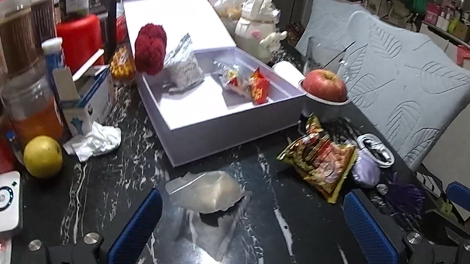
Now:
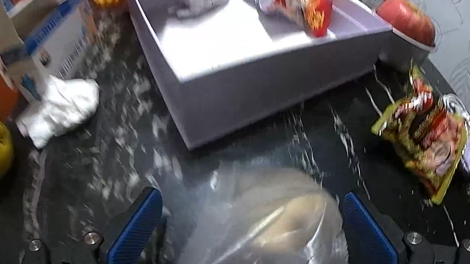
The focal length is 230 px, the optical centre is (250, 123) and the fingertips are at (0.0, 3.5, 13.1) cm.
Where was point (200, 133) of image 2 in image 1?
[180, 159]
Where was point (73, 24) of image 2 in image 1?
[103, 90]
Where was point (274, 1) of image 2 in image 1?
[228, 83]
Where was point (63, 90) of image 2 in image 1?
[102, 130]
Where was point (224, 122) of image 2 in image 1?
[193, 153]
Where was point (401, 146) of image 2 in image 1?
[298, 166]
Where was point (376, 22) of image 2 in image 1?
[297, 92]
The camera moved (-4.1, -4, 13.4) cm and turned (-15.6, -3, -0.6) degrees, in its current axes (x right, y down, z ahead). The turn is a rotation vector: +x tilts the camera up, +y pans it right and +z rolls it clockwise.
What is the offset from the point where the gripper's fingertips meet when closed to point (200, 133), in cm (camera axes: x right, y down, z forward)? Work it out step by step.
In image 1: (180, 159)
Lens distortion: small
With the camera's turn undone = (180, 159) rotated by (15.6, 3, 0.6) degrees = (193, 95)
Parallax in y = 95 - 133 = -38 px
Pixels from centre = 95 - 123 = -28 px
Depth = (focal length * move down - pixels from centre * move ahead) / parallax = (230 * (-4) - (-28) * 13.4) / (-38) = (-920 - (-375.2)) / (-38) = -544.8 / (-38) = 14.3 cm
Right of the camera = (x - centre x) * depth / focal length = (200 - 250) * 14.3 / 230 = -3.1 cm
Down from the camera = (y - centre y) * depth / focal length = (133 - 123) * 14.3 / 230 = 0.6 cm
From the fingertips = (right, down, depth) - fingertips = (-3.1, 0.6, 14.3) - (0.0, 3.5, 13.1) = (-3.1, -2.9, 1.2) cm
If I closed now, would that point be between the fingertips? no
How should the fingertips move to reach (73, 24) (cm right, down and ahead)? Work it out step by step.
In image 1: (103, 90)
Lens distortion: too large to triangulate
Estimated depth: about 16.1 cm
Right of the camera: about -17.6 cm
Down from the camera: about -9.8 cm
From the fingertips = (right, down, depth) - fingertips = (-17.6, -9.8, 16.1) - (0.0, 3.5, 13.1) = (-17.6, -13.3, 3.0) cm
If I closed now, would that point be between the fingertips? no
